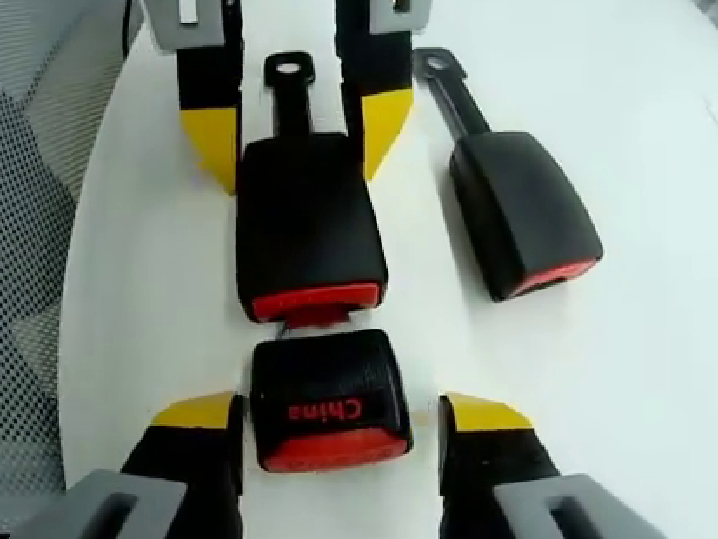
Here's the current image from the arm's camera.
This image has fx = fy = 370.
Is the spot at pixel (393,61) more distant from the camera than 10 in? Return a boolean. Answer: False
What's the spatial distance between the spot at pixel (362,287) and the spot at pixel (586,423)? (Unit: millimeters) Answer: 128 mm
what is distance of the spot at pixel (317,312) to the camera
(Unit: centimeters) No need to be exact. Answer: 13 cm
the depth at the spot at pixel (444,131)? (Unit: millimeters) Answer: 183 mm
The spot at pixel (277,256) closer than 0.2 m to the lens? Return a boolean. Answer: True
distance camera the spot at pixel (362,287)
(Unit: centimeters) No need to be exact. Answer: 12 cm
